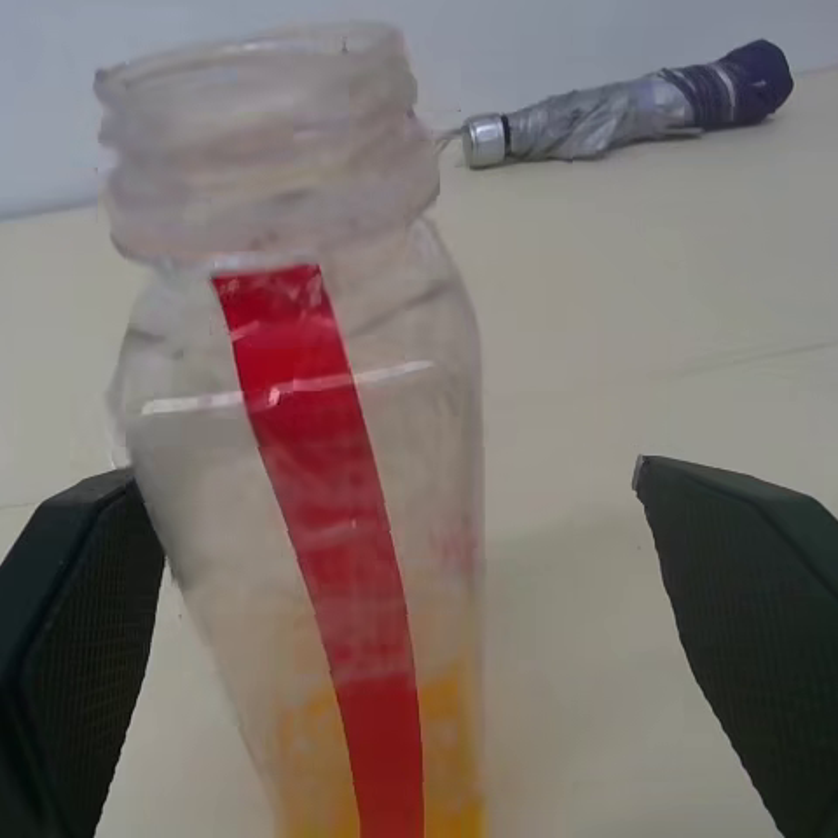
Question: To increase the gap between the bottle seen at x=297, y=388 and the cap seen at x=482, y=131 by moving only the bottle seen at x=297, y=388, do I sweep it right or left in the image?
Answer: Left

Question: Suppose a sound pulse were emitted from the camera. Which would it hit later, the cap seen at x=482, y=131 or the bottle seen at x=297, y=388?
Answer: The cap

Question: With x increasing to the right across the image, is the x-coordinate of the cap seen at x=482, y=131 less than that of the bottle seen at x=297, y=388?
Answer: No

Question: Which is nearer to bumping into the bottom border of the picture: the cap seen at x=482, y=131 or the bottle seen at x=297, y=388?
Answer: The bottle

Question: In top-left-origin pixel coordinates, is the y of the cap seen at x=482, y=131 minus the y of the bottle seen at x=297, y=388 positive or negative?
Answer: Negative

